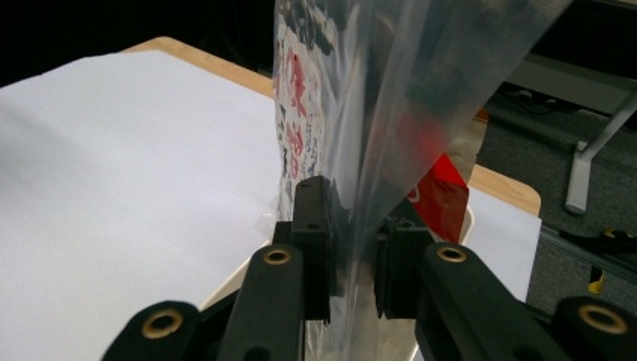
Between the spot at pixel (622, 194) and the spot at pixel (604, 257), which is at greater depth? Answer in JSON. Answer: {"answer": "spot at pixel (622, 194)"}
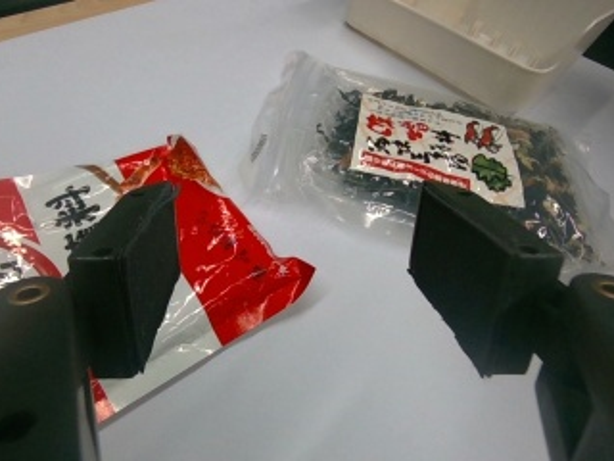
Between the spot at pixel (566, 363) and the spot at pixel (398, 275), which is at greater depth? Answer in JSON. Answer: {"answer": "spot at pixel (398, 275)"}
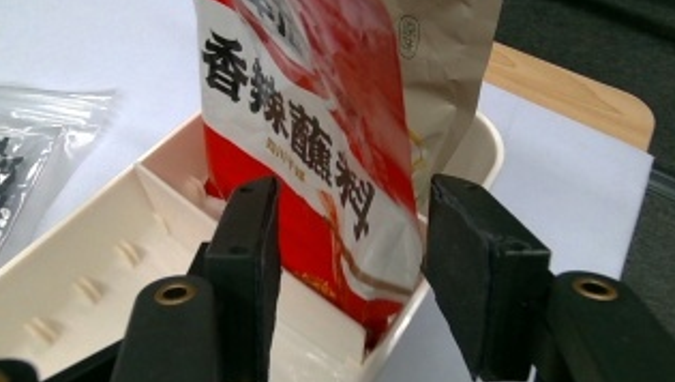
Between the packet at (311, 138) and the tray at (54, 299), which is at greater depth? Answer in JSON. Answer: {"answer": "tray"}
